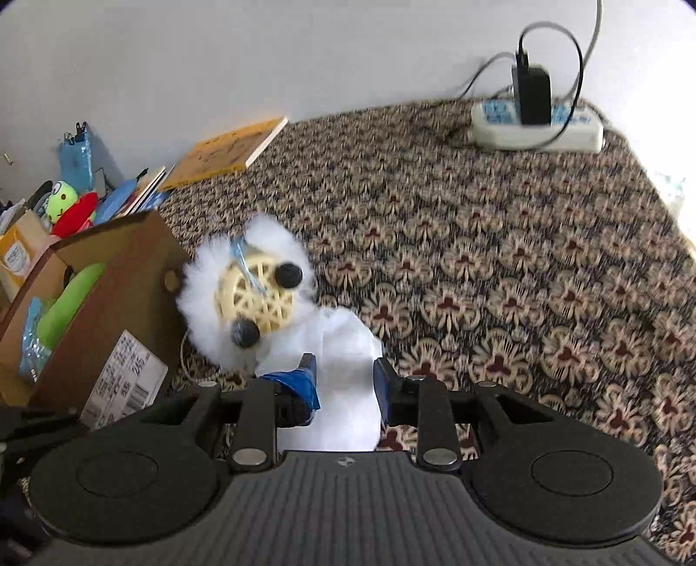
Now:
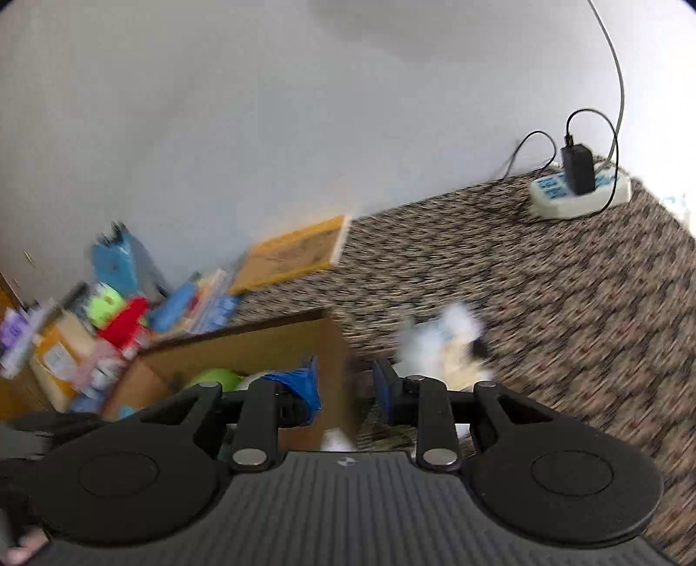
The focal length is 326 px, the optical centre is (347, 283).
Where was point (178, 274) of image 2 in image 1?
[129, 168]
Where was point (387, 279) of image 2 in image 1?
[283, 185]
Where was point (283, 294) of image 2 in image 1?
[197, 194]
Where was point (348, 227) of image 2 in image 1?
[280, 129]
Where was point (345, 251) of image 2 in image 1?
[264, 154]
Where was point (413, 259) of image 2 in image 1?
[316, 167]
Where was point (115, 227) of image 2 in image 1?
[79, 127]
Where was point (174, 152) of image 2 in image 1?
[129, 53]
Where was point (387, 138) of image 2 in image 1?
[330, 41]
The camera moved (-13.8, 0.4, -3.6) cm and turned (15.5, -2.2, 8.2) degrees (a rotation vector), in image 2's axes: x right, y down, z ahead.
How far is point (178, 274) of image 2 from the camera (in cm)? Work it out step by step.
Same point in image 1: (129, 168)
Lens distortion: too large to triangulate
Estimated depth ≈ 90.8 cm
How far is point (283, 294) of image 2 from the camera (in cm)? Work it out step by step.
Same point in image 1: (197, 194)
Lens distortion: too large to triangulate
Estimated depth ≈ 57.1 cm
